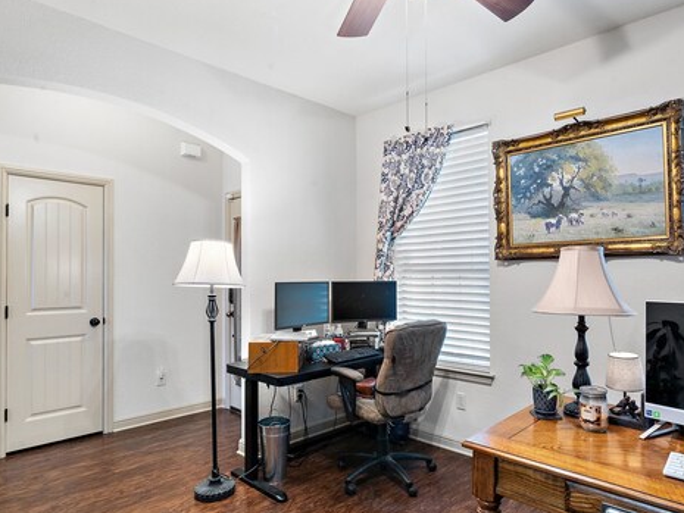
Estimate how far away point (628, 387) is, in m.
1.790
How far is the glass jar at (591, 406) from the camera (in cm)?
171.8
